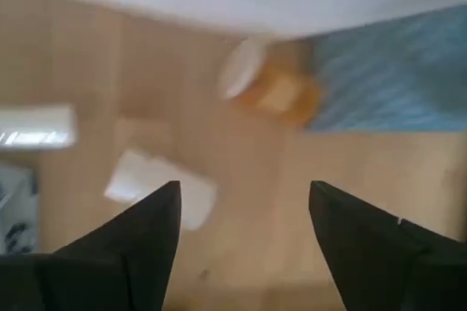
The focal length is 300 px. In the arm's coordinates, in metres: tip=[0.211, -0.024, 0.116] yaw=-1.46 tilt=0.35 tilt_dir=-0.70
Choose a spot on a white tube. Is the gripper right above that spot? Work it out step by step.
White tube: at (4, 128)
Where the gripper would land: (182, 152)
Gap right in the image ≈ -0.116 m
Gap up in the image ≈ 0.021 m
Image right, in the arm's axes = (cos(yaw), sin(yaw)) = (cos(-1.46), sin(-1.46)) = (0.111, -0.994)
Image up, in the arm's axes = (-sin(yaw), cos(yaw)) = (0.994, 0.111)
Move = gap right × image right + gap up × image up = -0.116 × (0.111, -0.994) + 0.021 × (0.994, 0.111) = (0.008, 0.118) m
New position = tip + move = (0.211, -0.024) + (0.008, 0.118) = (0.219, 0.094) m
Distance to move = √(0.008² + 0.118²) = 0.118 m
Lined up (within 0.02 m)? 0.118 ≥ 0.02, so no
